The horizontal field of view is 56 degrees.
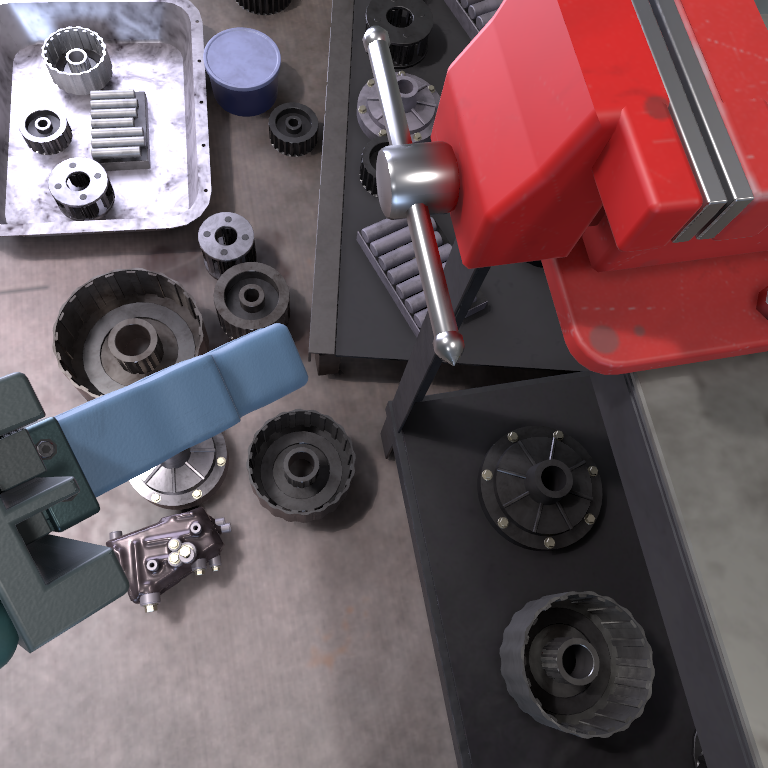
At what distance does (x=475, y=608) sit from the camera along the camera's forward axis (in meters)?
0.935

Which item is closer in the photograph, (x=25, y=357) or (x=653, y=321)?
(x=653, y=321)

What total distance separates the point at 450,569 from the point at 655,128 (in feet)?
2.600

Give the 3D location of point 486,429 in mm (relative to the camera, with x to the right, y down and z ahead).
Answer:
(145, 64, 1018)

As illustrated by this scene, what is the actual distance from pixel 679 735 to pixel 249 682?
577 mm

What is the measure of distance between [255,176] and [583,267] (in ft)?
3.506

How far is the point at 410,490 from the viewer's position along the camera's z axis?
3.222 ft

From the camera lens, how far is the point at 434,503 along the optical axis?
0.975 m

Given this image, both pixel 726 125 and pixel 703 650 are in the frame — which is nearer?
pixel 726 125

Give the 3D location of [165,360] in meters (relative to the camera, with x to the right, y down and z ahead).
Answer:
(-0.352, -0.038, 1.159)

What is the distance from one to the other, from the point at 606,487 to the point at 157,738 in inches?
28.00

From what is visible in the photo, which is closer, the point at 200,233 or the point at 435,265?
the point at 435,265

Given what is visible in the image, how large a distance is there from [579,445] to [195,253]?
0.713 m

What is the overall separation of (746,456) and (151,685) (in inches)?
36.43

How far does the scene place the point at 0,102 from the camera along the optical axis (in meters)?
1.267

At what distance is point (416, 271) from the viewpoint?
3.654ft

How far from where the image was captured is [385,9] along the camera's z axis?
1.261 meters

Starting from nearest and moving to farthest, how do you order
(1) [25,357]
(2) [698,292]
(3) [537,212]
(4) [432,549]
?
(3) [537,212] < (2) [698,292] < (4) [432,549] < (1) [25,357]

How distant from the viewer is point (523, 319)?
45.46 inches

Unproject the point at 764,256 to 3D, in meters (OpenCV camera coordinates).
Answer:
(0.184, -0.062, 0.348)

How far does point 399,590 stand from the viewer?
108.7 centimetres

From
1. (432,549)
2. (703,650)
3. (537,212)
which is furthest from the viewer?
(432,549)

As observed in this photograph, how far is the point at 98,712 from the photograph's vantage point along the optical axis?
99.0 cm
